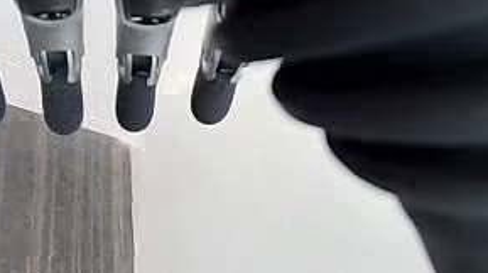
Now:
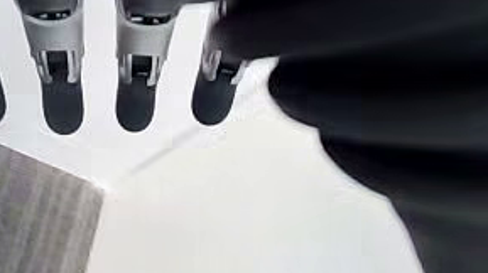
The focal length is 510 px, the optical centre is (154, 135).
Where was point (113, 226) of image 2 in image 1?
[153, 167]
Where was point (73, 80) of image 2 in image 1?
on the gripper
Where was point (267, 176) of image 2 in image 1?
hidden
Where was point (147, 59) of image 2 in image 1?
on the gripper
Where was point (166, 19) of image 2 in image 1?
on the gripper
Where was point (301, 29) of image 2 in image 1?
on the gripper
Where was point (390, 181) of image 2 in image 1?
on the gripper
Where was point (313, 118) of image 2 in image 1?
on the gripper
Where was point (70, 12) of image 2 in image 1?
on the gripper
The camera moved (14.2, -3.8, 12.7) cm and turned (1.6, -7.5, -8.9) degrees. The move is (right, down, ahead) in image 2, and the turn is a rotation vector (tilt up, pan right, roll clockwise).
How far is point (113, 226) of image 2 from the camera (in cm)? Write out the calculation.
Same point in image 1: (153, 167)
Lens distortion: small
Without the rotation = (153, 167) rotated by (-1.6, 7.5, 8.9) degrees = (214, 186)
Shift in x = 214 - 113 = 101 px
Pixels from centre = 214 - 154 = 60 px
Depth = (focal length * move right - pixels from centre * move ahead) / shift = (510 * 14.2 - 60 * 12.7) / 101 = (7242 - 762) / 101 = 6480 / 101 = 64.2 cm
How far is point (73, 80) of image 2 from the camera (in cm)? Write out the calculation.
Same point in image 1: it moves with the camera, so can't triangulate
Depth by eye ≈ 16.5 cm
